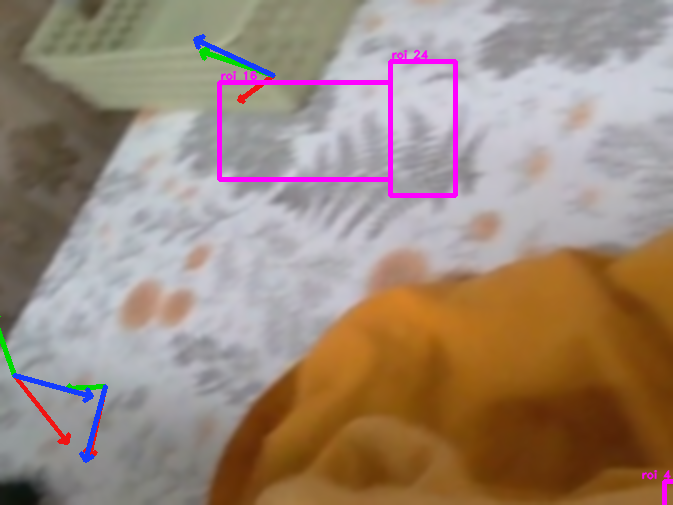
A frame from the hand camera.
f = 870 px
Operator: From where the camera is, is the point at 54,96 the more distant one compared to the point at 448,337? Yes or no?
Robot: yes
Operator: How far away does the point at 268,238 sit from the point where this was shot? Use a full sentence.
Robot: In camera coordinates, the point at 268,238 has a depth of 56.3 centimeters.
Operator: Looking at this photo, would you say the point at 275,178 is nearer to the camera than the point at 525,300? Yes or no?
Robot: no
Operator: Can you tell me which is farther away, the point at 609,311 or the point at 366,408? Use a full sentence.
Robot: Of the pair the point at 609,311 and the point at 366,408, the one farther out is the point at 366,408.
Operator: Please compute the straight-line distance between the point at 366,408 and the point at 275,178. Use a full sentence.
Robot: Measured in 3D, the distance from the point at 366,408 to the point at 275,178 is 23.0 centimeters.
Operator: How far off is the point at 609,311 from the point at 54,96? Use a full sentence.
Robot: As the crow flies, the point at 54,96 to the point at 609,311 is 60.1 centimeters.
